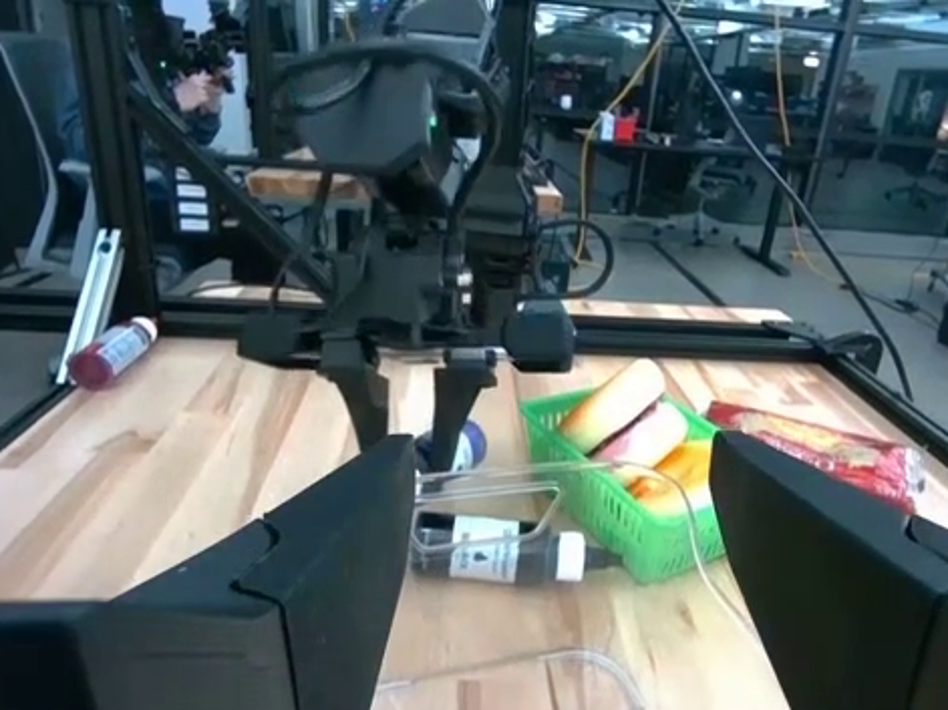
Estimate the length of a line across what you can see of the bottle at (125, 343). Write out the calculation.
Real size ≈ 8.9 cm
Endpoints: (75, 381), (153, 323)
Size in pixels = √((153 − 75)² + (381 − 323)²) = 97 px
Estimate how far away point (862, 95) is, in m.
4.588
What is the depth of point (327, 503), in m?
0.079
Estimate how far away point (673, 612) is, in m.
0.367
